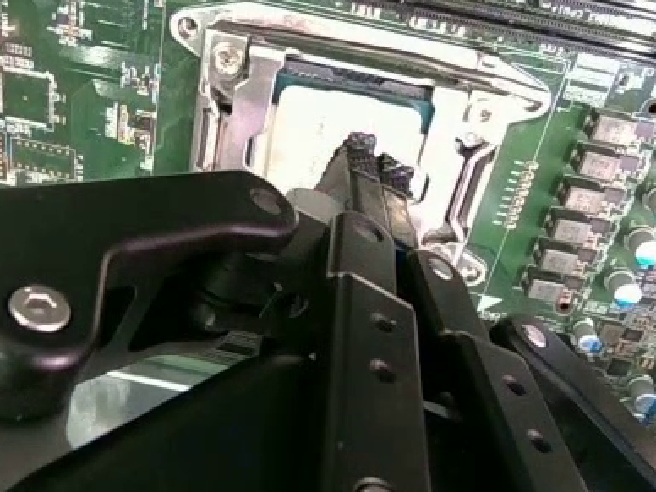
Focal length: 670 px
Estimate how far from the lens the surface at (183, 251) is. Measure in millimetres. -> 95 mm
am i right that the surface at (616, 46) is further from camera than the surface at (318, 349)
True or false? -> true
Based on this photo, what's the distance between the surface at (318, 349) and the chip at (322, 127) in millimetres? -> 102 mm
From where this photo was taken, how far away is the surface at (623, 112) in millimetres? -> 180 mm
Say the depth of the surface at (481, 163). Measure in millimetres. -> 186 mm
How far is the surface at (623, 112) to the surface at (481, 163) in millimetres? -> 39 mm
